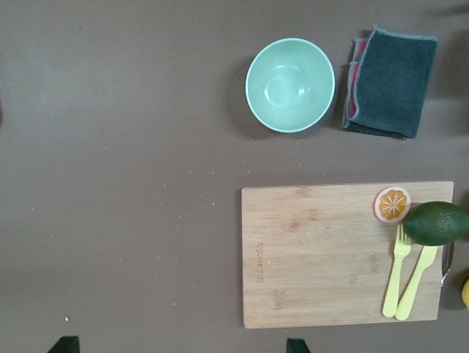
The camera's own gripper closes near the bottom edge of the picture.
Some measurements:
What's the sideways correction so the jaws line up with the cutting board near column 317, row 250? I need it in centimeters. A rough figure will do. 19 right
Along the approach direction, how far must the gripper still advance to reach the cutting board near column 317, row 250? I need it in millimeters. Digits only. 396
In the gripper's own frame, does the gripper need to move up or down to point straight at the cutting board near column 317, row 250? down
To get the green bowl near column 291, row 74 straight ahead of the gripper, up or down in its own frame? up
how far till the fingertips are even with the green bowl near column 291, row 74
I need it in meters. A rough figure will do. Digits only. 0.36
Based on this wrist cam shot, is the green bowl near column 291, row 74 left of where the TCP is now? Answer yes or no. No.
